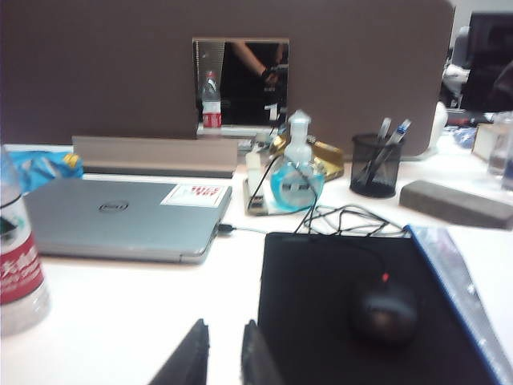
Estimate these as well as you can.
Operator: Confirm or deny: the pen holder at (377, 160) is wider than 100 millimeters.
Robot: no
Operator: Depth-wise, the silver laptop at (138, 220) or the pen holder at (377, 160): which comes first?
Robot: silver laptop
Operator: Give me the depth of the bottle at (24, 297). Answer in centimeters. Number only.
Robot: 33
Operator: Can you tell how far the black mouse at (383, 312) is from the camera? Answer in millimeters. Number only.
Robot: 326
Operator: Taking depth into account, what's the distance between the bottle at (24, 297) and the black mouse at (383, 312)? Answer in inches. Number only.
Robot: 13
